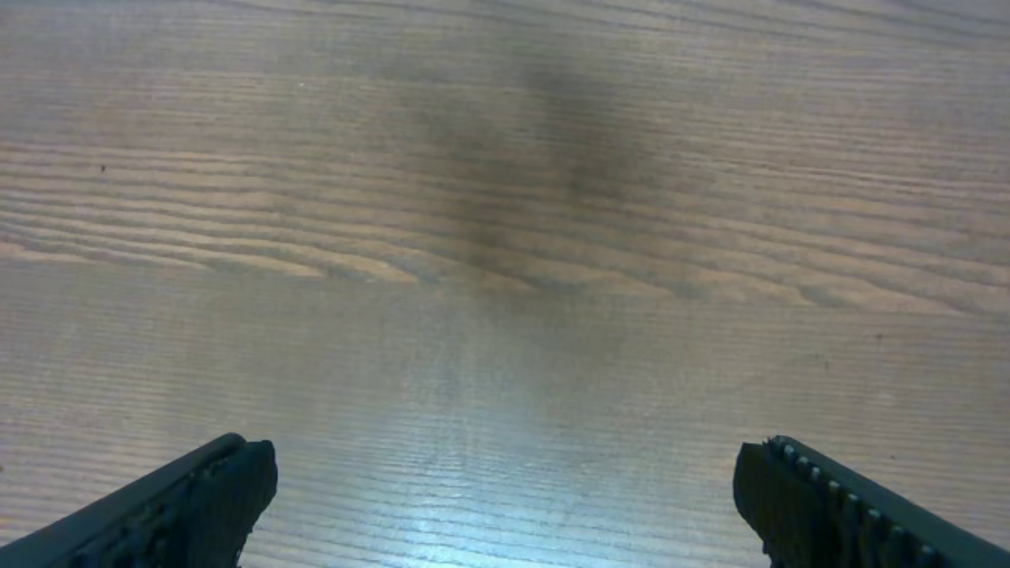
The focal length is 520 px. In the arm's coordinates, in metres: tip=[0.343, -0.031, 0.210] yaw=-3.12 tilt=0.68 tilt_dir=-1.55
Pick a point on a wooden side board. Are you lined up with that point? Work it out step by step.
Wooden side board: at (507, 428)
Where the gripper would land if lowered straight down: (505, 422)
Offset right in the image ≈ 0.002 m
Offset up in the image ≈ -0.004 m
Image right, in the arm's axes = (cos(yaw), sin(yaw)) = (cos(-3.12), sin(-3.12)) = (-1.000, -0.022)
Image up, in the arm's axes = (-sin(yaw), cos(yaw)) = (0.022, -1.000)
Move = offset right * image right + offset up * image up = 0.002 * (-1.000, -0.022) + (-0.004) * (0.022, -1.000) = (-0.002, 0.004) m
Goal = tip + move = (0.343, -0.031) + (-0.002, 0.004) = (0.341, -0.027) m
Distance to move = sqrt((-0.002)^2 + 0.004^2) = 0.004 m
Lined up (within 0.02 m)? 0.004 < 0.02, so yes
